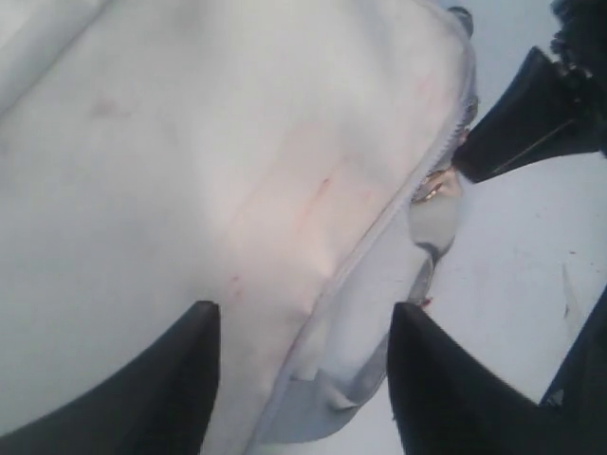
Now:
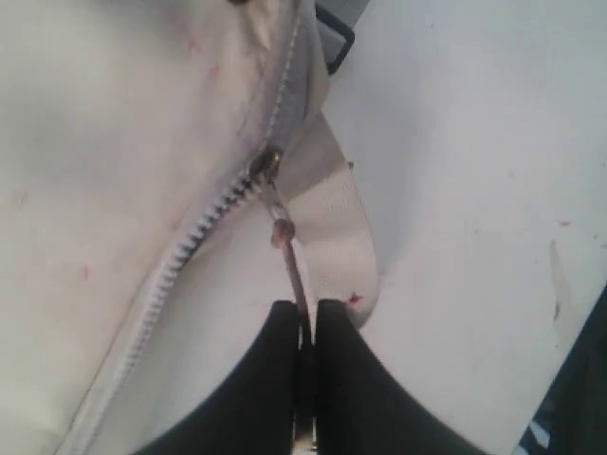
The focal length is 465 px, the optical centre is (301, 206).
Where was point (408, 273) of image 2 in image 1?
[477, 276]
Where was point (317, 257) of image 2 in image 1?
[424, 257]
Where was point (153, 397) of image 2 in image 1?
[329, 330]
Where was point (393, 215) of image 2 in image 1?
[468, 238]
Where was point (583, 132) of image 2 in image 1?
[585, 200]
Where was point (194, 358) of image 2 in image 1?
[353, 310]
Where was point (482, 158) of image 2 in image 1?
[522, 210]
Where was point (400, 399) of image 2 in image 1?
on the gripper
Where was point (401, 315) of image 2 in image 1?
[473, 302]
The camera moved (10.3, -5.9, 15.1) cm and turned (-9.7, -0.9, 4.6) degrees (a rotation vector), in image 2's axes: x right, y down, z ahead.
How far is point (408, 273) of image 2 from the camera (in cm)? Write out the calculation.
Same point in image 1: (477, 276)
Lens distortion: small
Without the rotation = (477, 276) rotated by (9.7, 0.9, -4.6) degrees = (486, 182)
Shift in y = 182 − 273 = -91 px
Pixels from centre = 182 − 206 = -24 px
Depth = (focal length × move down − pixels from centre × move ahead) / shift = (465 × (-5.9) − (-24) × 15.1) / (-91) = (-2743.5 − (-362.4)) / (-91) = -2381.1 / (-91) = 26.2 cm
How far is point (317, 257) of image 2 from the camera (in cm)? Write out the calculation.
Same point in image 1: (424, 257)
Lens distortion: small
Without the rotation = (424, 257) rotated by (9.7, 0.9, -4.6) degrees = (432, 168)
Shift in x = 432 − 317 = 115 px
Pixels from centre = 432 − 301 = 131 px
Depth = (focal length × move right − pixels from centre × move ahead) / shift = (465 × 10.3 − 131 × 15.1) / 115 = (4789.5 − 1978.1) / 115 = 2811.4 / 115 = 24.4 cm
